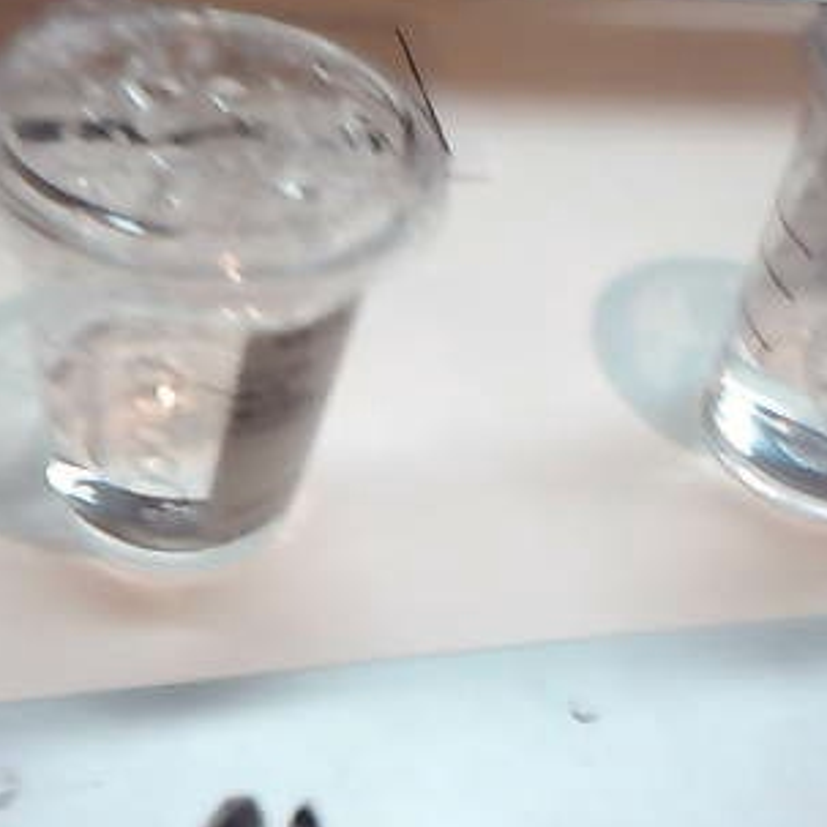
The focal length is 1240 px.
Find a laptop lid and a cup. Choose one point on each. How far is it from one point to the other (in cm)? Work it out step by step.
Laptop lid: pixel (372, 814), depth ≈ 23.3 cm
Cup: pixel (192, 282), depth ≈ 22.1 cm
Gap in the image plane ≈ 10.4 cm
Depth gap = 23.3 - 22.1 = 1.2 cm
Total distance = √(gap in the image plane² + depth gap²) = √(10.4² + 1.2²) = 10.5 cm
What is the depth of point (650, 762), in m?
0.252
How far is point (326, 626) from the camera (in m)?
0.287
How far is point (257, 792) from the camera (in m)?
0.232
